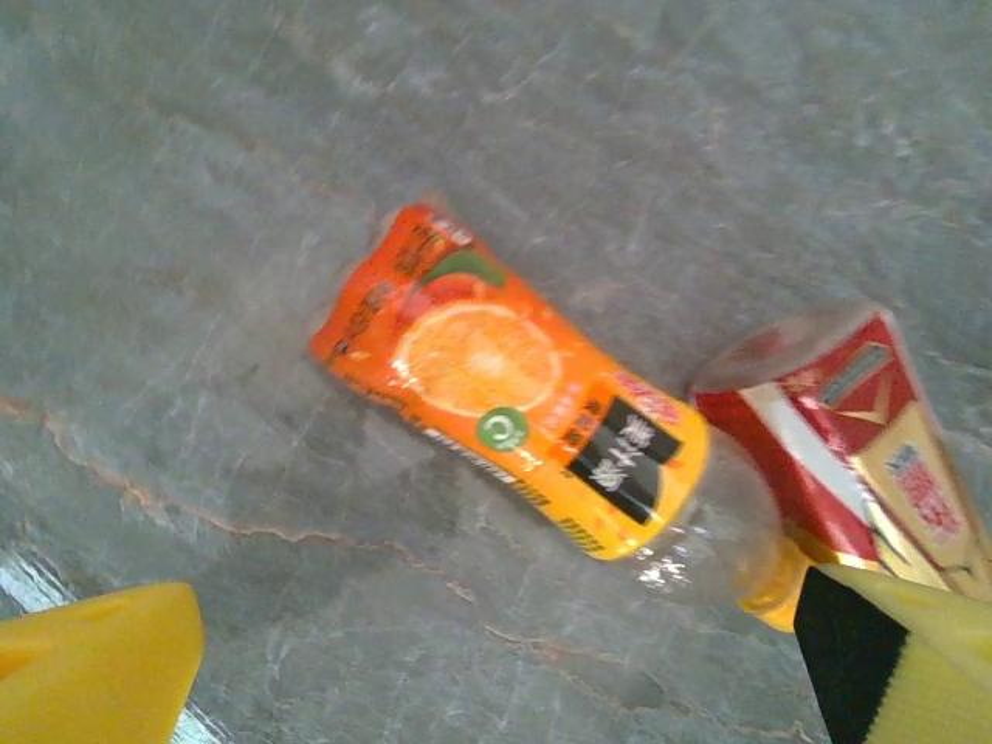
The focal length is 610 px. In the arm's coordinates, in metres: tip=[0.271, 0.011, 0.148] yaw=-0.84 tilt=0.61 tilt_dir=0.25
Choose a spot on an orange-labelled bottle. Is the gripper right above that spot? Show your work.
Orange-labelled bottle: at (504, 403)
Spot straight below the gripper: (385, 499)
Gap right in the image ≈ 0.028 m
Gap up in the image ≈ 0.033 m
Image right, in the arm's axes = (cos(yaw), sin(yaw)) = (cos(-0.84), sin(-0.84)) = (0.667, -0.745)
Image up, in the arm's axes = (-sin(yaw), cos(yaw)) = (0.745, 0.667)
Move = gap right × image right + gap up × image up = 0.028 × (0.667, -0.745) + 0.033 × (0.745, 0.667) = (0.043, 0.001) m
New position = tip + move = (0.271, 0.011) + (0.043, 0.001) = (0.314, 0.012) m
Length of the move = √(0.043² + 0.001²) = 0.043 m
Lined up (within 0.02 m)? 0.043 ≥ 0.02, so no
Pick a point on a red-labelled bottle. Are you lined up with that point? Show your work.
Red-labelled bottle: at (845, 450)
Spot straight below the gripper: (385, 499)
Gap right in the image ≈ 0.147 m
Gap up in the image ≈ 0.016 m
Image right, in the arm's axes = (cos(yaw), sin(yaw)) = (cos(-0.84), sin(-0.84)) = (0.667, -0.745)
Image up, in the arm's axes = (-sin(yaw), cos(yaw)) = (0.745, 0.667)
Move = gap right × image right + gap up × image up = 0.147 × (0.667, -0.745) + 0.016 × (0.745, 0.667) = (0.110, -0.099) m
New position = tip + move = (0.271, 0.011) + (0.110, -0.099) = (0.381, -0.088) m
Length of the move = √(0.110² + (-0.099)²) = 0.148 m
Lined up (within 0.02 m)? 0.148 ≥ 0.02, so no
